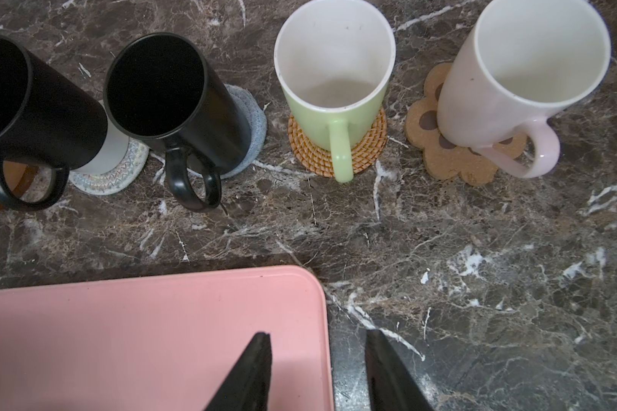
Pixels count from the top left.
To face the blue-grey woven coaster @ (254, 130) head-on, the hand should translate 72 mm left and 26 mm up.
The gripper's remaining advance to be level with the white-pink mug @ (523, 64) is 172 mm.
With respect to the gripper tips, the lateral displacement of the rattan coaster @ (369, 150) is 52 mm right.
The gap between the jaw tips and the paw-shaped coaster @ (448, 159) is about 229 mm.
In the pointing direction, the distance still to close between the jaws and the blue-grey woven coaster @ (254, 130) is 218 mm.
The rattan coaster @ (369, 150) lies ahead of the gripper tips, along the gripper axis, by 199 mm.
Looking at the whitish woven coaster @ (111, 174) and the light green mug @ (333, 71), the one closer to the robot's fingers is the light green mug.
